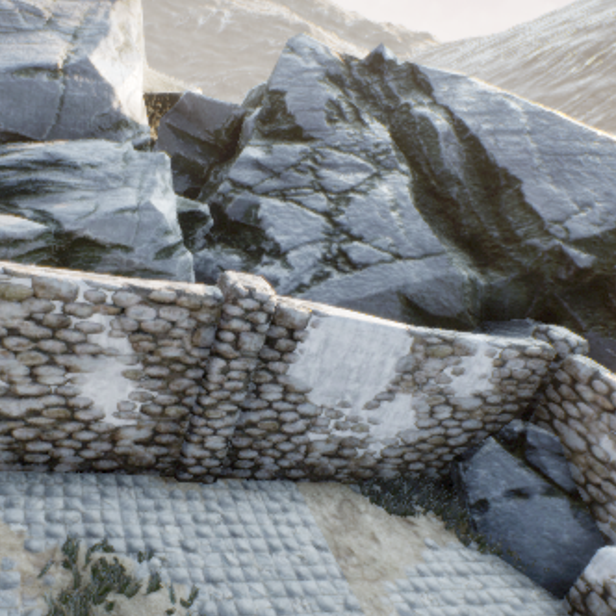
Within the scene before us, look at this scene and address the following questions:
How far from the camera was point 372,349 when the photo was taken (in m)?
9.22

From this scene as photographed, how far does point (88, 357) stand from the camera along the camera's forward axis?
7.46m

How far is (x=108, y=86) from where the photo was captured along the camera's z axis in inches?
600

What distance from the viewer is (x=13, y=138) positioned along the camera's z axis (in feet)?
45.4

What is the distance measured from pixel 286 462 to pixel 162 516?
2335mm

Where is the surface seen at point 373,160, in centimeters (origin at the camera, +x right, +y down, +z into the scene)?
(147, -354, 1483)

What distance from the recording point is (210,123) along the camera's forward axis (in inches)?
722

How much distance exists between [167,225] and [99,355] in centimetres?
481

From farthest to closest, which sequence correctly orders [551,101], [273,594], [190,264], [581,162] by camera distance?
1. [551,101]
2. [581,162]
3. [190,264]
4. [273,594]

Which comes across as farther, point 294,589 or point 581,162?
point 581,162

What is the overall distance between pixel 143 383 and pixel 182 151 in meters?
12.7

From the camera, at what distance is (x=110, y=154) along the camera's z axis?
521 inches

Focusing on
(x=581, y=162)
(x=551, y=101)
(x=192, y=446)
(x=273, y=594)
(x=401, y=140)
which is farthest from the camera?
(x=551, y=101)

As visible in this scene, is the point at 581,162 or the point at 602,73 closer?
the point at 581,162

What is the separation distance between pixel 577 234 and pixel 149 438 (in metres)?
9.83

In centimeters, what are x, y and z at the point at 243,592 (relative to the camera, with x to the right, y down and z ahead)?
(-84, 359, 728)

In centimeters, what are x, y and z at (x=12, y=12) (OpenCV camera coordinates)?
(-851, -845, 1635)

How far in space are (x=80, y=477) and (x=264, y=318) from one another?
11.5 ft

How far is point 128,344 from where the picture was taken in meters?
7.60

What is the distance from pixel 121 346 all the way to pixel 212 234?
6.94 metres

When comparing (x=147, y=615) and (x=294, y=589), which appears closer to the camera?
(x=147, y=615)

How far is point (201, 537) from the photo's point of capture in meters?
7.88

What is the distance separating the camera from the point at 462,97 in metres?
16.4
